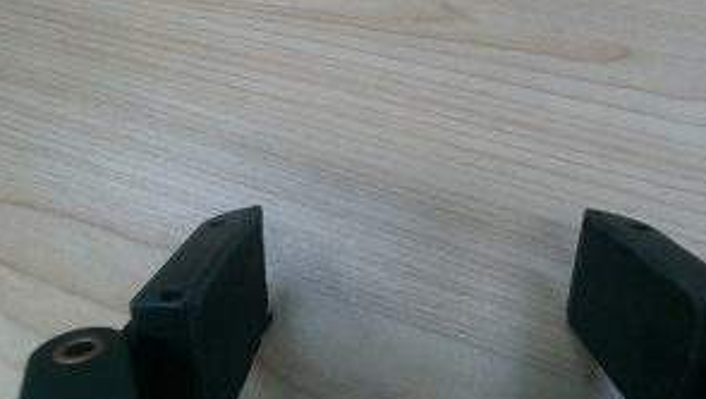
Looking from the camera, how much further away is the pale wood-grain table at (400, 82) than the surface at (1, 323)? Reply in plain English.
Approximately 3.2 cm.
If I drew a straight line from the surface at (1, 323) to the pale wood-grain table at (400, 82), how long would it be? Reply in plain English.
I'd say 10.6 cm.
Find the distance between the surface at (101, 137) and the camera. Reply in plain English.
Roughly 13.1 cm from the viewpoint.
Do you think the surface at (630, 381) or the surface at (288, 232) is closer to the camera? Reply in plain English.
It looks like the surface at (630, 381) is nearer.
